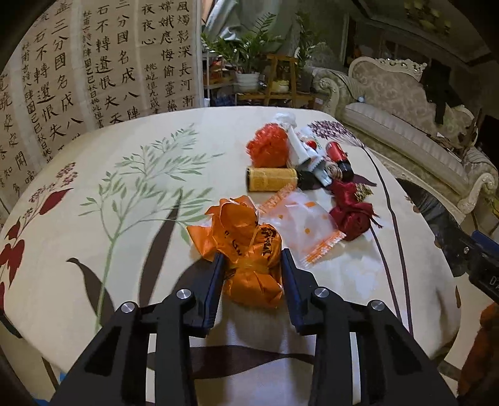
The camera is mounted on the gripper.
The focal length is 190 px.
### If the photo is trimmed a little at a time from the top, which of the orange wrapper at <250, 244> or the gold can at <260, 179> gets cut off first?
the gold can

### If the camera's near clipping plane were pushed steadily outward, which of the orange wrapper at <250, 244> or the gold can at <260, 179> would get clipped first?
the orange wrapper

